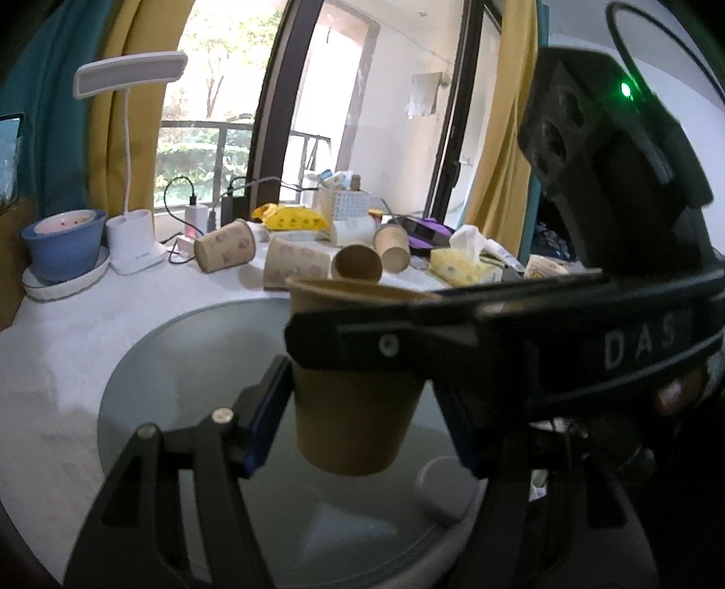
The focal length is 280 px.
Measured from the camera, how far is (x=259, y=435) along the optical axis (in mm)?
72

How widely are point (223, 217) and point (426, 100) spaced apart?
1773 millimetres

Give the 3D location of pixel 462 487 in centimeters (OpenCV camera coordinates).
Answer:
(6.8, 12.9, 14.4)

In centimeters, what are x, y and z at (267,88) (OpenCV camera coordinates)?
(-22.0, -48.4, 49.4)

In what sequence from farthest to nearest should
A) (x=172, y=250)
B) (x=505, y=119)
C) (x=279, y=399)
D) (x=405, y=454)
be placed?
(x=505, y=119) → (x=172, y=250) → (x=405, y=454) → (x=279, y=399)

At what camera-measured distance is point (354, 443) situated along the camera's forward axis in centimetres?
9.6

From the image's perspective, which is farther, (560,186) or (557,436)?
(560,186)

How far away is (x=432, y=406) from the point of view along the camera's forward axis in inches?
9.01

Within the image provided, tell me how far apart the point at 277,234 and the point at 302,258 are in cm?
22.1

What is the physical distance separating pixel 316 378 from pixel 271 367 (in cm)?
2.1

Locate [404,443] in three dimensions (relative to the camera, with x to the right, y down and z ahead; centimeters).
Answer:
(3.3, 11.3, 18.6)

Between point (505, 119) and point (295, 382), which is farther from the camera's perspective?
point (505, 119)

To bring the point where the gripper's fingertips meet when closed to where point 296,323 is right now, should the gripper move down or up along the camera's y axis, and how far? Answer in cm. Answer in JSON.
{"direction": "up", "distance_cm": 2.6}

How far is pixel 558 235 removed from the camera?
4.715 feet

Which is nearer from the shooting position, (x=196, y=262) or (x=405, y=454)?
(x=405, y=454)

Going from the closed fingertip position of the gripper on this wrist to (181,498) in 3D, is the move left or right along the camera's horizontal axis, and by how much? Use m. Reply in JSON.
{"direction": "left", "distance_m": 0.105}

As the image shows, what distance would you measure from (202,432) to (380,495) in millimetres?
133

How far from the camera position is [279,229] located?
538 mm

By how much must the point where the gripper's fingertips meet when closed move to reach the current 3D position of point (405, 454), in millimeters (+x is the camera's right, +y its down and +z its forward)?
(33, 82, 47)

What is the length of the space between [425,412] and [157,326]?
0.28 meters

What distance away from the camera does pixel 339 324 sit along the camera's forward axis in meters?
0.08

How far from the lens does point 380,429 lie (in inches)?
3.78

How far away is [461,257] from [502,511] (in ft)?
1.59

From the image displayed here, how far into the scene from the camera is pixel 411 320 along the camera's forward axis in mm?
67

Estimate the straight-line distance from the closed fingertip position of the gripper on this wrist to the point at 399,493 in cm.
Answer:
10.0

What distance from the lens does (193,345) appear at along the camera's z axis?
23.0 cm

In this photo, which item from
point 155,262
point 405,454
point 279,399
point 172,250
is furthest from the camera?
point 172,250
